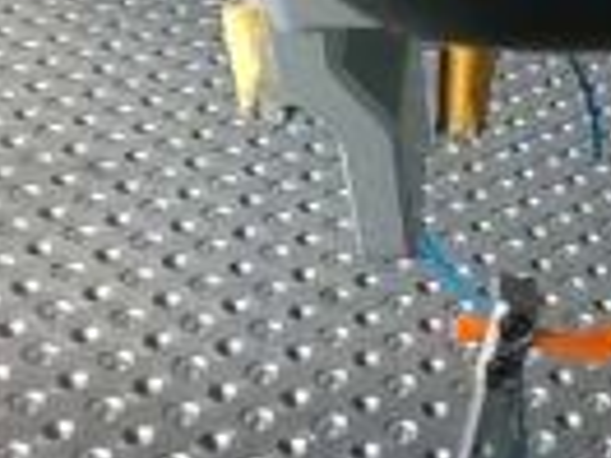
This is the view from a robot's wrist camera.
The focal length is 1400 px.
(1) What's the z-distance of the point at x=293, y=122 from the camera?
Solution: 54.3 cm.
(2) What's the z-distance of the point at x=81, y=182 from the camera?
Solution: 49.1 cm.
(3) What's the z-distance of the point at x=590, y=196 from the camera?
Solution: 52.1 cm.
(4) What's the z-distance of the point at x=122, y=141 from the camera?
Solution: 51.7 cm.
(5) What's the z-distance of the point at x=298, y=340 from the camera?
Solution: 43.3 cm.
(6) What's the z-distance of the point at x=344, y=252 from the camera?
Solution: 47.4 cm.
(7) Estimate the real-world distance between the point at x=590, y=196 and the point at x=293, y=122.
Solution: Looks like 11.6 cm.
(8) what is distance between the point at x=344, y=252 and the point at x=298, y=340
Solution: Somewhere around 5.1 cm.
